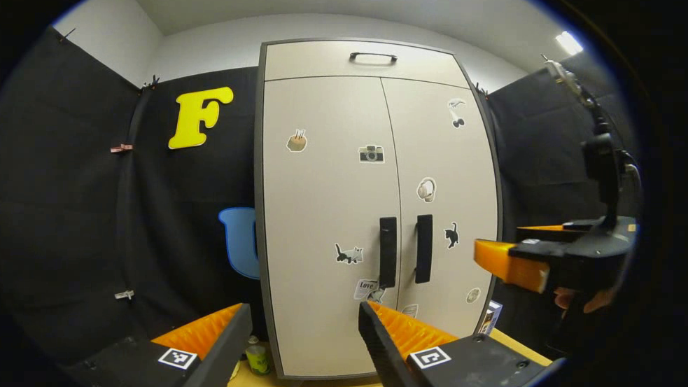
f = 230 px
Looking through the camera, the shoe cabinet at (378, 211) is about 17in away.
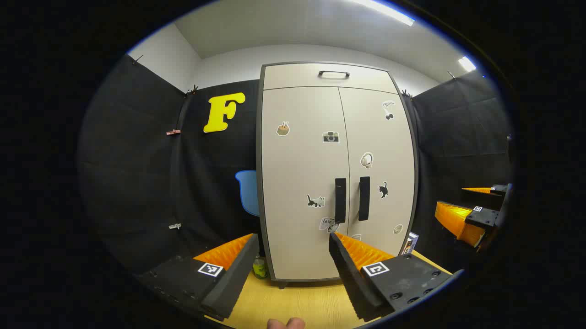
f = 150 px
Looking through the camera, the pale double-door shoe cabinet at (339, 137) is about 16in away.
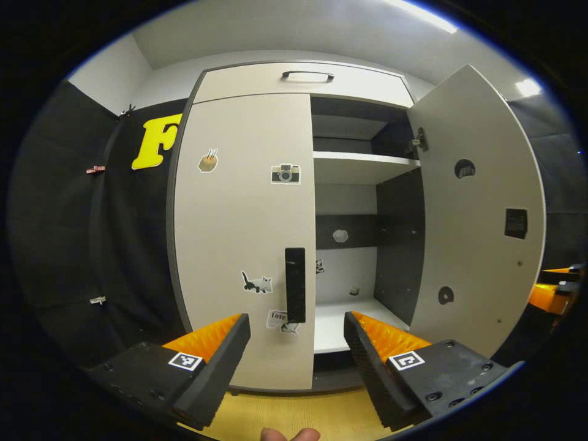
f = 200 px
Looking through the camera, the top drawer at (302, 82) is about 13in away.
